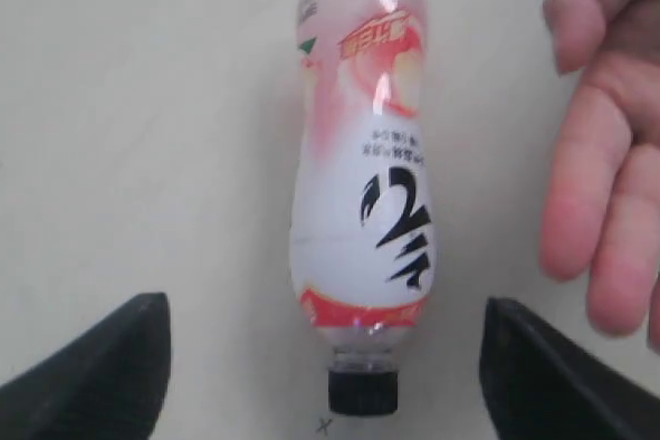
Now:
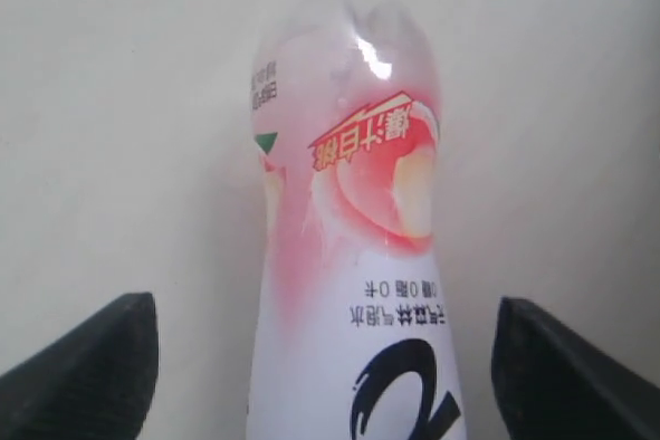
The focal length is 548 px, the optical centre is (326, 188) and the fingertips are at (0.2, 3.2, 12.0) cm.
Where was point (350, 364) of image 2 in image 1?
[361, 178]
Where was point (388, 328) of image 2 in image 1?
[386, 158]
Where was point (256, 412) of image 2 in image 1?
[297, 218]
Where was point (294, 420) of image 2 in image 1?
[323, 213]
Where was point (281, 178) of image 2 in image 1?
[318, 68]
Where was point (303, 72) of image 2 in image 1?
out of view
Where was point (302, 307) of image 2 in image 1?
[330, 146]
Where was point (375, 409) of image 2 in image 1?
[377, 202]
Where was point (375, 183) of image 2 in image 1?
[381, 68]
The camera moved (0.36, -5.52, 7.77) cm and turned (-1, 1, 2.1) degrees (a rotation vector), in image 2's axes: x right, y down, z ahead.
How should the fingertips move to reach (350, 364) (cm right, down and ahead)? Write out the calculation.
Match in image 1: (361, 178)
Lens distortion: small
Corrected for the turn = (361, 178) rotated by (1, -1, -2.1) degrees = (351, 167)
Parallax in y = 167 - 364 = -197 px
Pixels from centre = 167 - 188 = -21 px
Depth = (focal length * move down - pixels from centre * move ahead) / parallax = (548 * (-5.52) - (-21) * 7.77) / (-197) = (-3024.96 - (-163.17)) / (-197) = -2861.79 / (-197) = 14.5 cm
Right of the camera = (x - centre x) * depth / focal length = (350 - 326) * 14.5 / 548 = 0.6 cm
Down from the camera = (y - centre y) * depth / focal length = (364 - 188) * 14.5 / 548 = 4.7 cm
From the fingertips = (right, down, depth) - fingertips = (0.6, 4.7, 14.5) - (0.2, 3.2, 12.0) = (0.4, 1.5, 2.5) cm
Between the fingers? no
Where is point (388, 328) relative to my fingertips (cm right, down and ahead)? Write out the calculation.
Match in image 1: (386, 158)
Lens distortion: small
Corrected for the turn = (386, 158) rotated by (1, -1, -2.1) degrees = (375, 146)
Parallax in y = 146 - 328 = -182 px
Pixels from centre = 146 - 188 = -42 px
Depth = (focal length * move down - pixels from centre * move ahead) / parallax = (548 * (-5.52) - (-42) * 7.77) / (-182) = (-3024.96 - (-326.34)) / (-182) = -2698.62 / (-182) = 14.8 cm
Right of the camera = (x - centre x) * depth / focal length = (388 - 326) * 14.8 / 548 = 1.7 cm
Down from the camera = (y - centre y) * depth / focal length = (328 - 188) * 14.8 / 548 = 3.8 cm
From the fingertips = (right, down, depth) - fingertips = (1.7, 3.8, 14.8) - (0.2, 3.2, 12.0) = (1.5, 0.6, 2.8) cm
Between the fingers? no
